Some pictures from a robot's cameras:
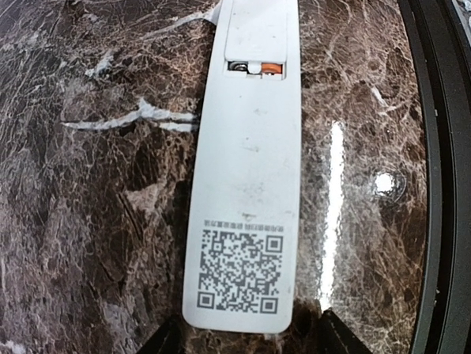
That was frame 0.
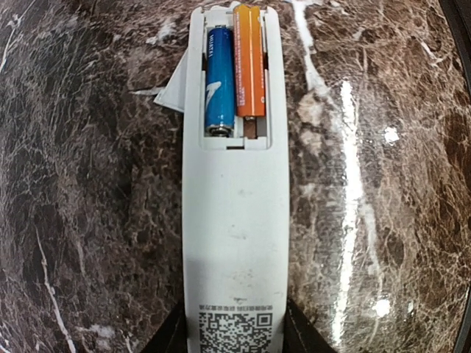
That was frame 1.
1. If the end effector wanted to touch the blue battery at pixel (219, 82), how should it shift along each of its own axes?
left by 6 mm / up by 83 mm / forward by 27 mm
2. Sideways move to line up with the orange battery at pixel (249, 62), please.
right by 4 mm
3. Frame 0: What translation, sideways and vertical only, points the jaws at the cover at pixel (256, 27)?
right by 1 mm / up by 104 mm
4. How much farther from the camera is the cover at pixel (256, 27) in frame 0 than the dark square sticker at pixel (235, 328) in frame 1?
22 mm
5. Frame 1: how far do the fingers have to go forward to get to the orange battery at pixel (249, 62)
29 mm
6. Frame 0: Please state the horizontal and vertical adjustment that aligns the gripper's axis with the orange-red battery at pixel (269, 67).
right by 6 mm / up by 87 mm
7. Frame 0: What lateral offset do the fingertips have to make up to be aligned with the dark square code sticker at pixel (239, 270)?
left by 5 mm
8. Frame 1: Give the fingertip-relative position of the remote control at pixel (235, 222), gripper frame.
left by 0 mm / up by 42 mm / forward by 4 mm
